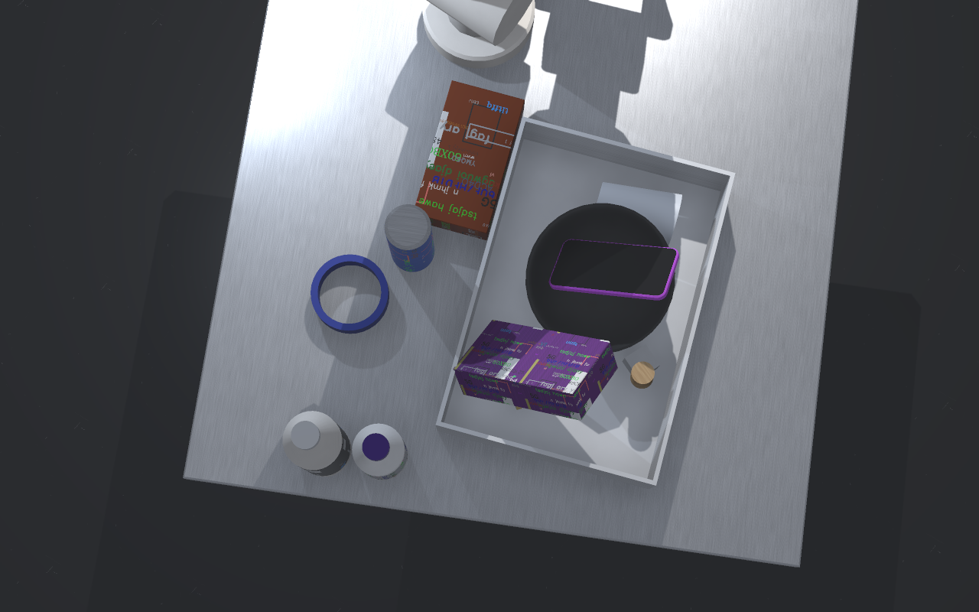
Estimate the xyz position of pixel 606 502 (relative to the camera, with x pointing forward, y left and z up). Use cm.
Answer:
(173.6, -13.9, -23.2)

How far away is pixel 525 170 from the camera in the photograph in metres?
1.80

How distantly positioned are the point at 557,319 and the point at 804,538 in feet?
3.22

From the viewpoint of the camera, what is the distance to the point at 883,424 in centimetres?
255.9

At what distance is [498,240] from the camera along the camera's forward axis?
1788 millimetres

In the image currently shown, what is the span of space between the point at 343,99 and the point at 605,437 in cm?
52.7

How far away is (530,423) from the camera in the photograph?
1.75m

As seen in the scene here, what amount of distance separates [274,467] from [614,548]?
937 mm

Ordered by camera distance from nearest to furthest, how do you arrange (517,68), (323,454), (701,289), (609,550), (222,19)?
(323,454) < (701,289) < (517,68) < (609,550) < (222,19)

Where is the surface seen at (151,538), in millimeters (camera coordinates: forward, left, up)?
(2517, 581, -398)

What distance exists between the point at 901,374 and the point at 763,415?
0.91m

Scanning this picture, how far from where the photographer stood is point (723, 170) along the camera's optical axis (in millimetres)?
1731

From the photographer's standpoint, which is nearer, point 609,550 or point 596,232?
point 596,232

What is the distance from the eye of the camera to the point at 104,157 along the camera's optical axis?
8.647 ft

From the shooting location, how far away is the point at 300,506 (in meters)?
2.53

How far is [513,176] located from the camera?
180.2cm

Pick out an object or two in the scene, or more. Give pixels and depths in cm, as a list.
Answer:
- phone (614, 269): 170.1 cm

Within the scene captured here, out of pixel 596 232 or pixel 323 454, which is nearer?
pixel 323 454
